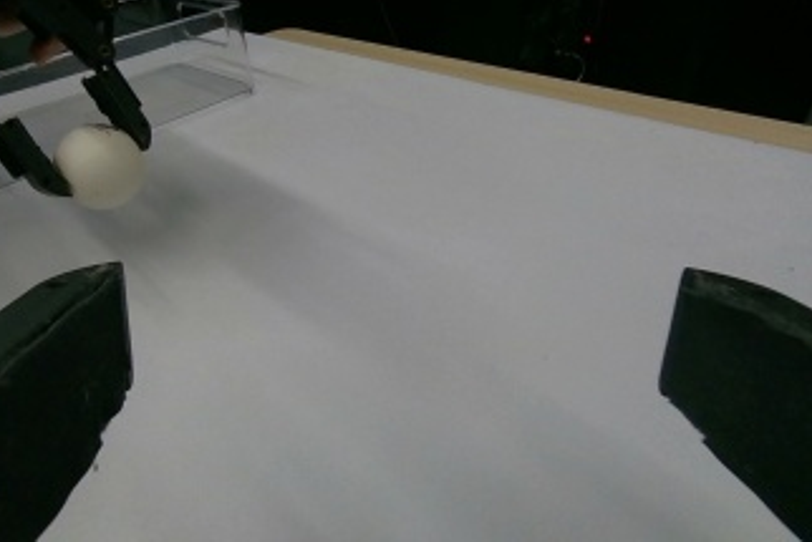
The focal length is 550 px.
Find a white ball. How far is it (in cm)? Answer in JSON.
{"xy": [102, 165], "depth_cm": 24.5}
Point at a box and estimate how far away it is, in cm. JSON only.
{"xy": [177, 31], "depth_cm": 43.0}
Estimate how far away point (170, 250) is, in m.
0.302
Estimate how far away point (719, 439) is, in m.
0.081
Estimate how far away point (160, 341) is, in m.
0.245
